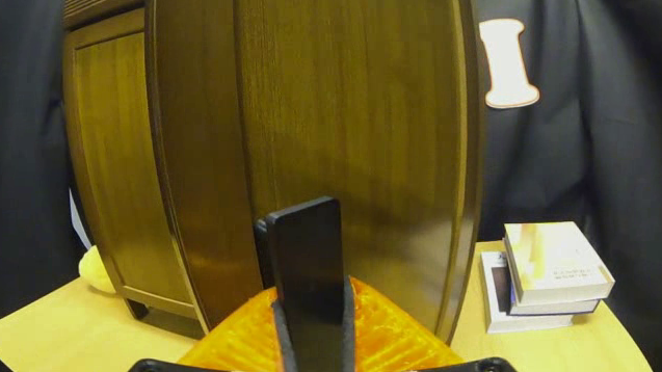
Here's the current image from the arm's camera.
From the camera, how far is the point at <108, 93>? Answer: ~14.0 inches
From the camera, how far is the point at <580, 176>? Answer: ~33.4 inches
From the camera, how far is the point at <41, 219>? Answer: ~32.4 inches
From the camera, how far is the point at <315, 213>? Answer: ~5.1 inches
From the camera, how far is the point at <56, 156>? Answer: ~33.6 inches
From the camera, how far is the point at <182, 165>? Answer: ~4.8 inches
